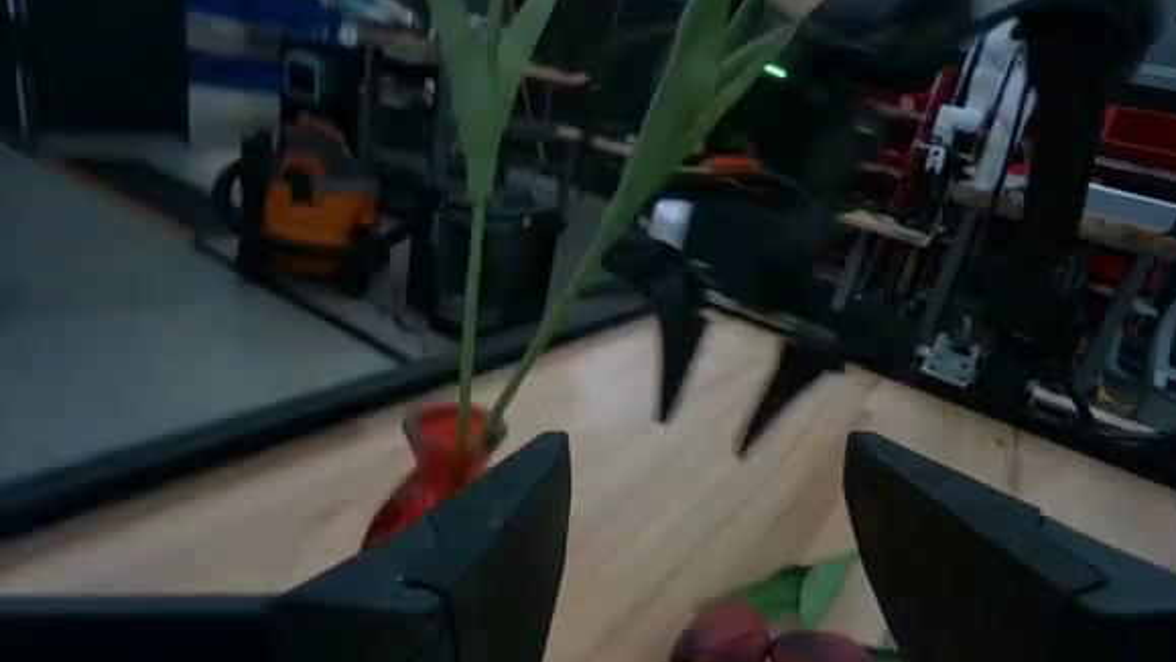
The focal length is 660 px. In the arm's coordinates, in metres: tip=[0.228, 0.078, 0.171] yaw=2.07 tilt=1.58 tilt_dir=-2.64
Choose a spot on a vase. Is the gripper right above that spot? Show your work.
Vase: at (449, 464)
Spot straight below the gripper: below the picture
Offset right in the picture ≈ -0.063 m
Offset up in the picture ≈ 0.108 m
Picture right, in the arm's axes = (cos(yaw), sin(yaw)) = (cos(2.07), sin(2.07)) = (-0.479, 0.878)
Picture up, in the arm's axes = (-sin(yaw), cos(yaw)) = (-0.878, -0.479)
Move = offset right · picture right + offset up · picture up = -0.063 · (-0.479, 0.878) + 0.108 · (-0.878, -0.479) = (-0.065, -0.107) m
Target = tip + move = (0.228, 0.078) + (-0.065, -0.107) = (0.163, -0.029) m
Length of the move = √((-0.065)² + (-0.107)²) = 0.125 m
Lined up (within 0.02 m)? 0.125 ≥ 0.02, so no
